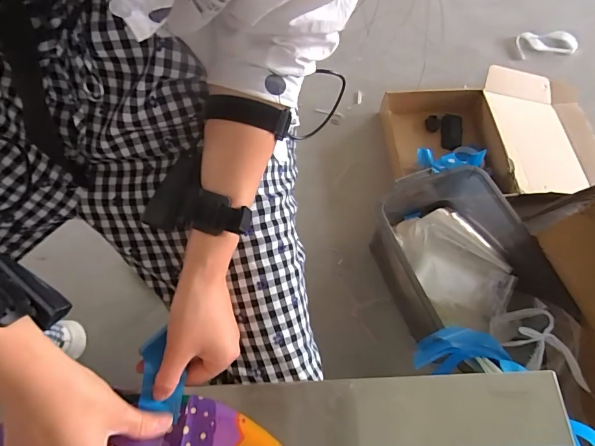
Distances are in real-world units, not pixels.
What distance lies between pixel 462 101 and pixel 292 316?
924 millimetres

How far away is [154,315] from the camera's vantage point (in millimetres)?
902

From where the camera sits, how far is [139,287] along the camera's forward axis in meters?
0.910

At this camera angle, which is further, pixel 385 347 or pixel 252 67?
pixel 385 347

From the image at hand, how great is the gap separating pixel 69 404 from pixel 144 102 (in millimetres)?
248

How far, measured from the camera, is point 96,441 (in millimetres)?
289

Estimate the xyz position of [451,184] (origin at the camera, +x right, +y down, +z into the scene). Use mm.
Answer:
(335, -84, 856)

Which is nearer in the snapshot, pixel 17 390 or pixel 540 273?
pixel 17 390

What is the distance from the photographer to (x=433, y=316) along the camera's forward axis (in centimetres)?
67.8

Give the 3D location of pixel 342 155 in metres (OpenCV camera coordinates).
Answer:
(0.121, -0.182, 1.059)

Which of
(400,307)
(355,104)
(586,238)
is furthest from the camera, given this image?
(355,104)

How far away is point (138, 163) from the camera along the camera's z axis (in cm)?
40.6

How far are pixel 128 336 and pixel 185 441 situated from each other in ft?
1.960

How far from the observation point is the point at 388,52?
127.4 cm

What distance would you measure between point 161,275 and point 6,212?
0.169m

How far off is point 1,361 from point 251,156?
9.12 inches

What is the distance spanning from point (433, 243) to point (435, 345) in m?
0.271

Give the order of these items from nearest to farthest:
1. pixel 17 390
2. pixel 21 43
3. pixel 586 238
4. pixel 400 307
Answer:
1. pixel 17 390
2. pixel 21 43
3. pixel 586 238
4. pixel 400 307

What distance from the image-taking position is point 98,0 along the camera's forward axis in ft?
1.050

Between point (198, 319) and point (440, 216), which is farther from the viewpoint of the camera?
point (440, 216)

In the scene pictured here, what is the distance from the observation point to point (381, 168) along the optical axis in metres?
1.044

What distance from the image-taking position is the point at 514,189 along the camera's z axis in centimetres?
94.5

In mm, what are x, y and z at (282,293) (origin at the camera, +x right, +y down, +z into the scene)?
(-15, 73, 405)
